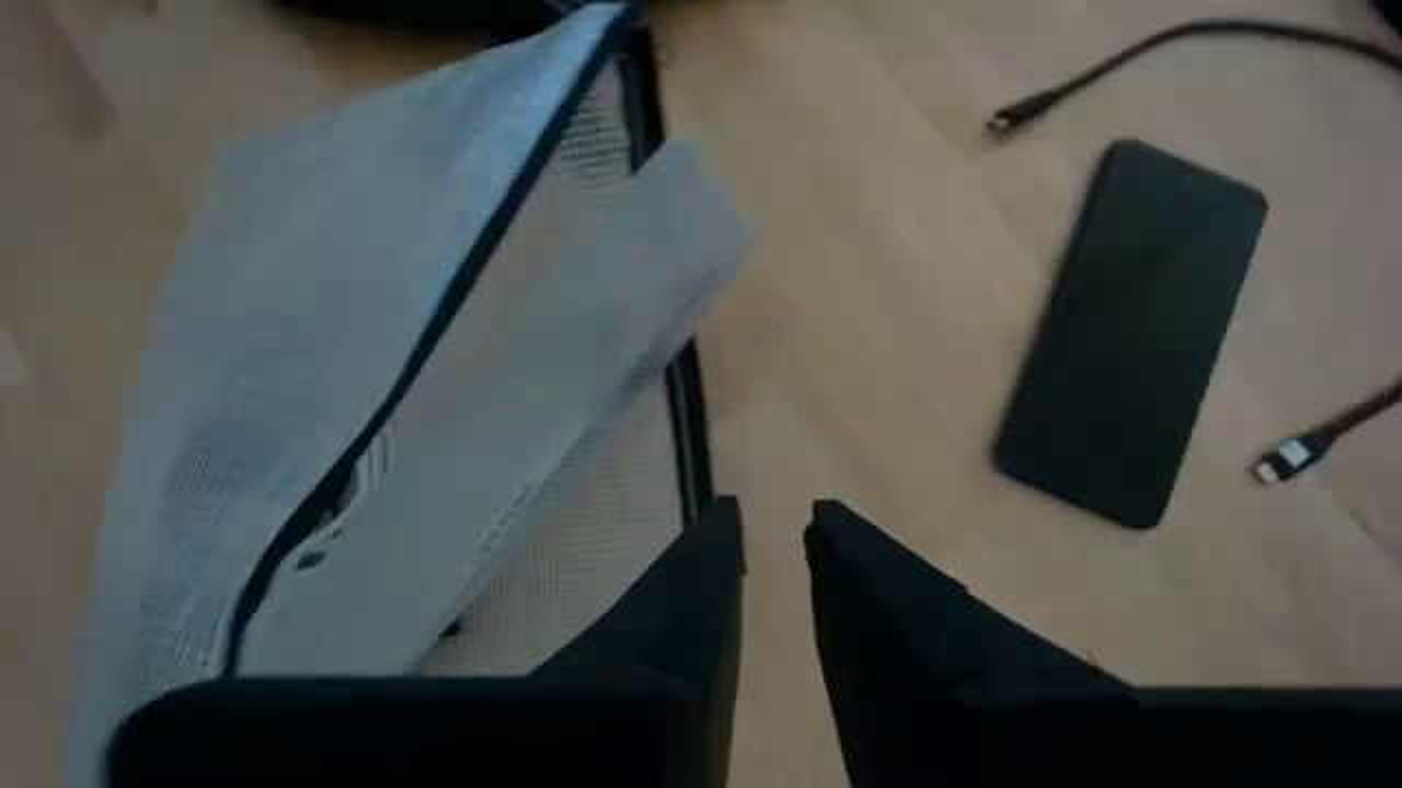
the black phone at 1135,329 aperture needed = 7.7 cm
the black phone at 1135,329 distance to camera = 31.3 cm
